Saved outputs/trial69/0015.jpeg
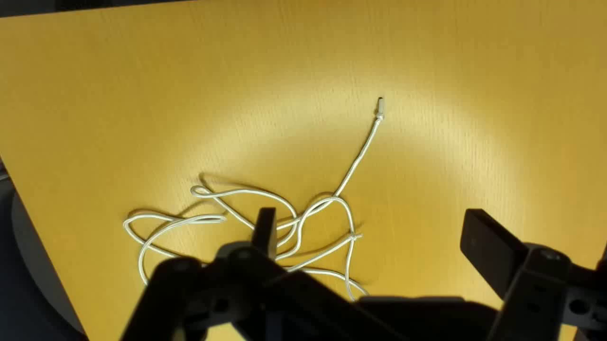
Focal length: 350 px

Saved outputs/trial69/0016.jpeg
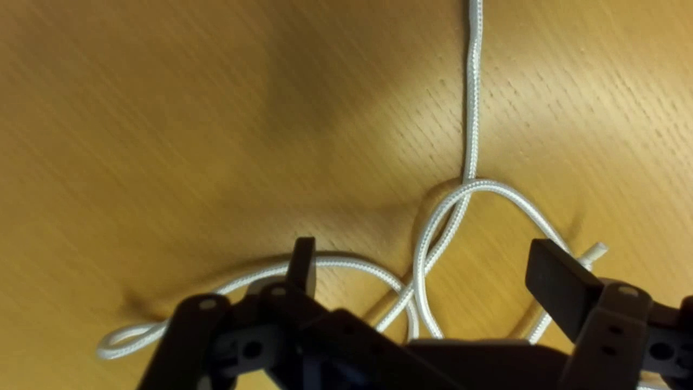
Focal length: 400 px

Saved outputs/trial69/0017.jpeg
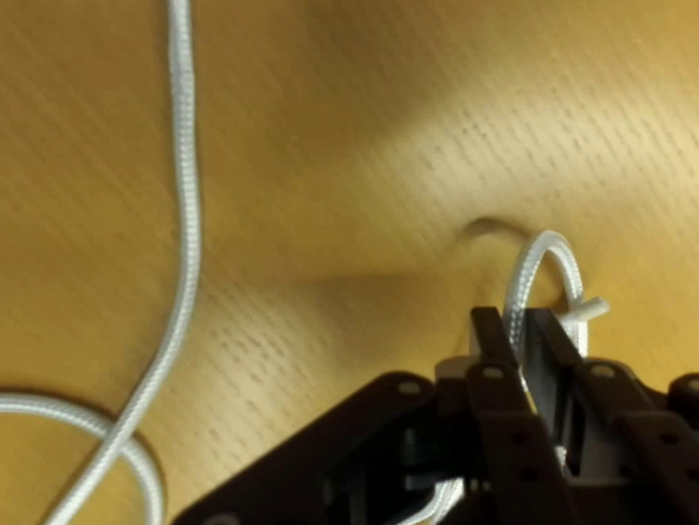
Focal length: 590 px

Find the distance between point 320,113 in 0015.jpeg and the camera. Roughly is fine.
Maybe 47 cm.
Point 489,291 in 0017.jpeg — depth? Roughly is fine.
Somewhere near 21 cm.
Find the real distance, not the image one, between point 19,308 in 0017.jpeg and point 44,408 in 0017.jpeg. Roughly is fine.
Around 3 cm.
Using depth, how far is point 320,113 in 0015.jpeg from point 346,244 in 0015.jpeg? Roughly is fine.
Just about 22 cm.
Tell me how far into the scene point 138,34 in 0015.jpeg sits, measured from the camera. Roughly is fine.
About 43 cm from the camera.
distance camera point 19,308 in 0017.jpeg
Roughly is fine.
Close to 20 cm.
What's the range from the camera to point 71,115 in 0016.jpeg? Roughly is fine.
I'd estimate 20 cm.
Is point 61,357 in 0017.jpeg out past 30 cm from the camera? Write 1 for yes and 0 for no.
0
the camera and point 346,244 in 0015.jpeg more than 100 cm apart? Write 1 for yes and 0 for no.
0
